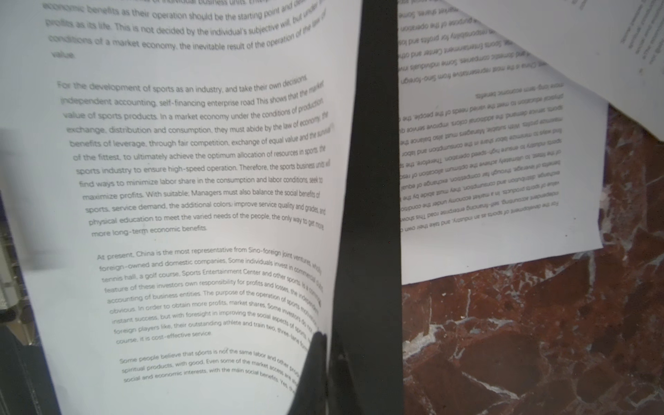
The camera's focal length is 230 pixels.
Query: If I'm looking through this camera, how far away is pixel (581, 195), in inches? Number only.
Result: 6.3
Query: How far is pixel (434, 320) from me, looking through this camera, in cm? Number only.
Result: 16.6
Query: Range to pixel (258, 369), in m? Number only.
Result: 0.159
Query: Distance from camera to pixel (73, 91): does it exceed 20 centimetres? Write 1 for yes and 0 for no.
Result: 0
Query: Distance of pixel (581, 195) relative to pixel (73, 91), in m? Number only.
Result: 0.310
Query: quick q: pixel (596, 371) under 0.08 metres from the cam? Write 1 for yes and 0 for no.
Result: 0
